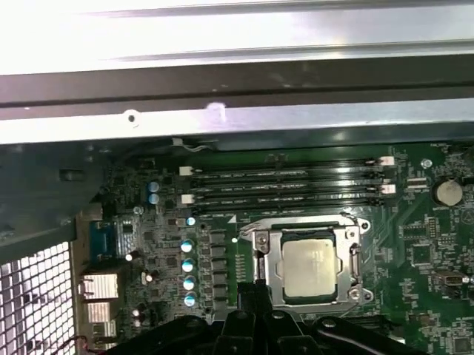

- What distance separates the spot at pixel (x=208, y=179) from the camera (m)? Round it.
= 0.23
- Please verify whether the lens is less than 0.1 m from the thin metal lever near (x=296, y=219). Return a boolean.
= false
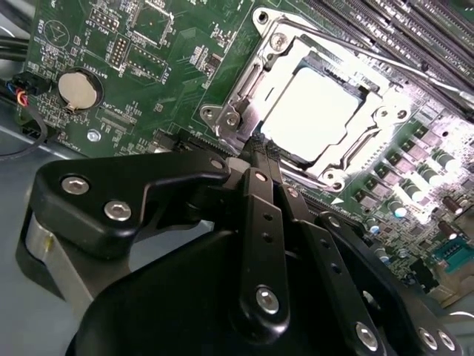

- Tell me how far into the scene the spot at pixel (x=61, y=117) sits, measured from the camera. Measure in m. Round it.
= 0.17
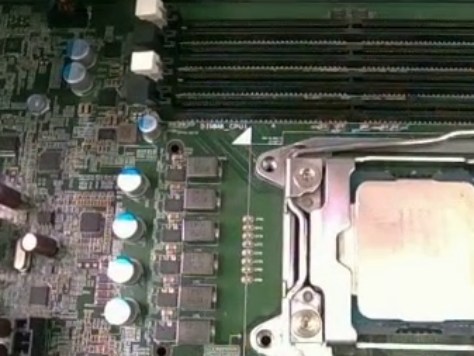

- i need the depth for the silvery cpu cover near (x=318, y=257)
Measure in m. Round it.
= 0.17
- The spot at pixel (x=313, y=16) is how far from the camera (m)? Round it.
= 0.20
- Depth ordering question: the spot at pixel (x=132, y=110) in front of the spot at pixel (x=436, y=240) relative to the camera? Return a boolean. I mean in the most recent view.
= false
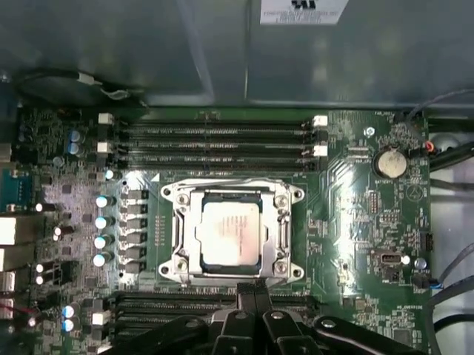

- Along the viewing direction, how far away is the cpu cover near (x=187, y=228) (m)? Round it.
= 0.21
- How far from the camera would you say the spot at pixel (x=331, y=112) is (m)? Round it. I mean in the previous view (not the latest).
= 0.19
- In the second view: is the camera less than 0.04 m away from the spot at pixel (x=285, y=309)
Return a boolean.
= false
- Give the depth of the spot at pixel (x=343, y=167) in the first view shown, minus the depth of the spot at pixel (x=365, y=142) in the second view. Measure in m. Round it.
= 0.06
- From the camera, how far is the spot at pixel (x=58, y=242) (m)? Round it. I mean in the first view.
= 0.18
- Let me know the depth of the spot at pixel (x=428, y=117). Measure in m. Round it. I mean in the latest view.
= 0.23
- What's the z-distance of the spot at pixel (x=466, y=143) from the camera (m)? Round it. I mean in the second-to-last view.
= 0.18
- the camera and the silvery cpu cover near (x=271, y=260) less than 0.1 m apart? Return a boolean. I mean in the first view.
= false
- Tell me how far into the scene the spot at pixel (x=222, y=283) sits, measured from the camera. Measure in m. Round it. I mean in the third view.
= 0.18
